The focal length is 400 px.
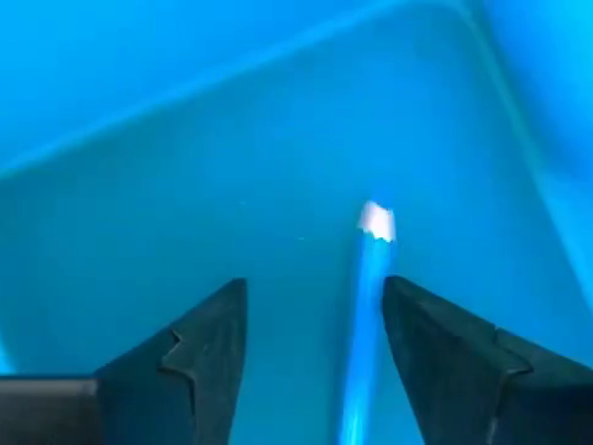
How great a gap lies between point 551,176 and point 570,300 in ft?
0.124

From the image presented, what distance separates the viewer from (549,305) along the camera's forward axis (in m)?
0.122

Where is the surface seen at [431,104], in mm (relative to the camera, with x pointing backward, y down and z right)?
(-118, -34, 39)

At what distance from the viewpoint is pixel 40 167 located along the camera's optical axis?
10.8 centimetres

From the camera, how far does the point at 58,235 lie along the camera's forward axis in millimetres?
109

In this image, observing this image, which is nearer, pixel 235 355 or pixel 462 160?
pixel 235 355

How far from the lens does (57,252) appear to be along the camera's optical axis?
109 millimetres

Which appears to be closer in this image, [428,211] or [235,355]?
[235,355]

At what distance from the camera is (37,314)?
4.26 inches

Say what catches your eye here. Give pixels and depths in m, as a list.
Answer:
- blue stick [365,323]: 0.116 m

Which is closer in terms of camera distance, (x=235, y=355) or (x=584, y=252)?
(x=235, y=355)

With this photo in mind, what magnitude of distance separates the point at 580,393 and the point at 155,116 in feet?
0.356

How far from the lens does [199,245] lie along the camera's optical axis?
11.2 cm

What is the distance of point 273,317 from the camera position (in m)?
0.115

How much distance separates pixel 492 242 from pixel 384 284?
0.038 metres

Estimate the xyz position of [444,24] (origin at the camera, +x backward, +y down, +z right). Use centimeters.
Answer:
(-11.8, -5.8, 4.3)

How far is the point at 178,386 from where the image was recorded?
54 millimetres

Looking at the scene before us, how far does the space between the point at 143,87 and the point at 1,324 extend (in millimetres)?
77
